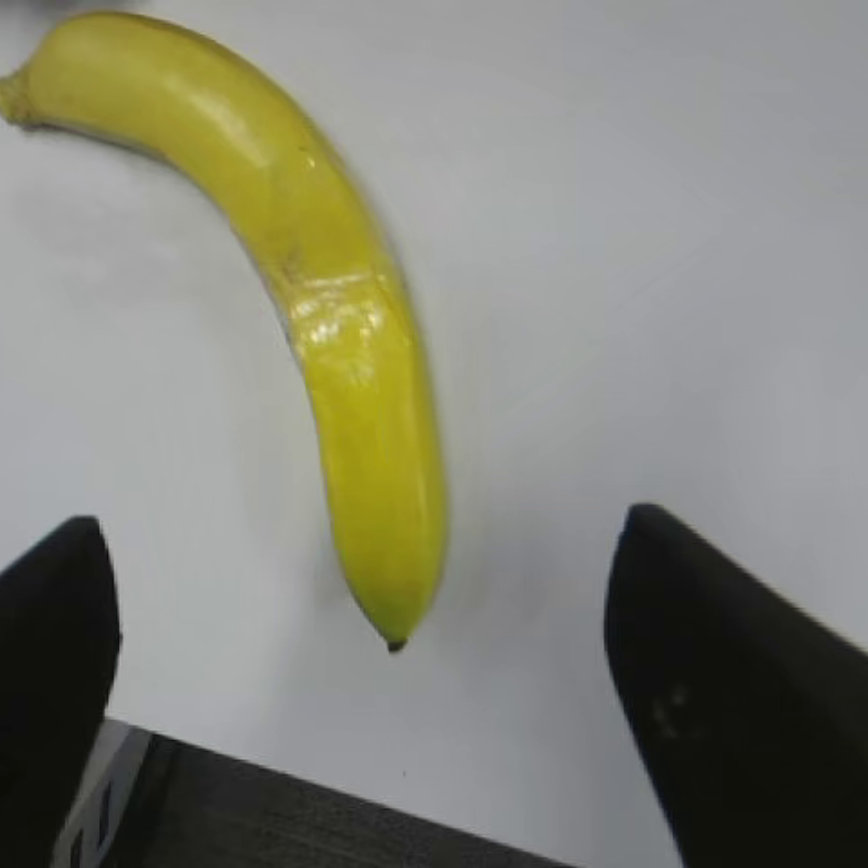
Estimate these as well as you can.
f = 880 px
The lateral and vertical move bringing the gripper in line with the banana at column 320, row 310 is 1.0 cm left and 0.0 cm up.
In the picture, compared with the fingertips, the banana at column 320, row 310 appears higher.
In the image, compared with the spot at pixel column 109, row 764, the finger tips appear higher.
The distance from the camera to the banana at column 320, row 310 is 22.8 cm.
